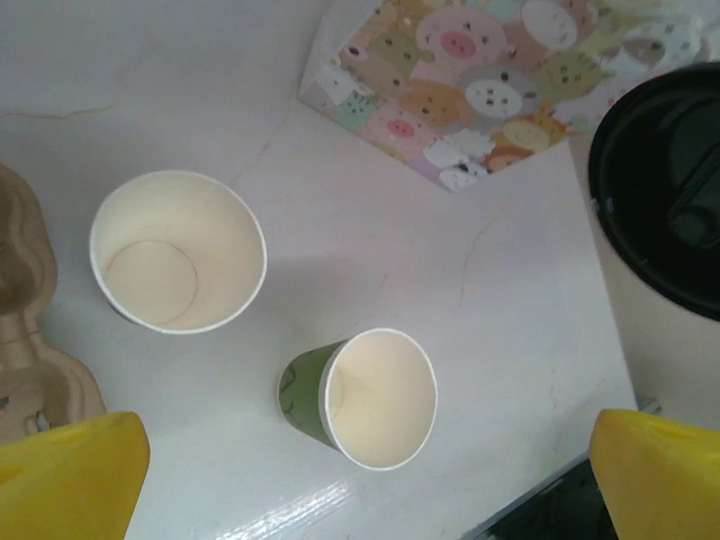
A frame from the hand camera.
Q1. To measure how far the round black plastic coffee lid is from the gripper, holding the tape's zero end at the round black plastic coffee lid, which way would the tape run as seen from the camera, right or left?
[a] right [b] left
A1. b

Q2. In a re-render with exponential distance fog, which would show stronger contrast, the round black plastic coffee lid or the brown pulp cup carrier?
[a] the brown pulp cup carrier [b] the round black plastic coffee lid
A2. b

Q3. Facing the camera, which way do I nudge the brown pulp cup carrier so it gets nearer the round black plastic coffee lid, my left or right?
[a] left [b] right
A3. a

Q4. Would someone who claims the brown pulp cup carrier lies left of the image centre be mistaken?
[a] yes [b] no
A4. b

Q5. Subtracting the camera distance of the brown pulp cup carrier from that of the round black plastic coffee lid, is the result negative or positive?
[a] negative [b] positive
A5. a

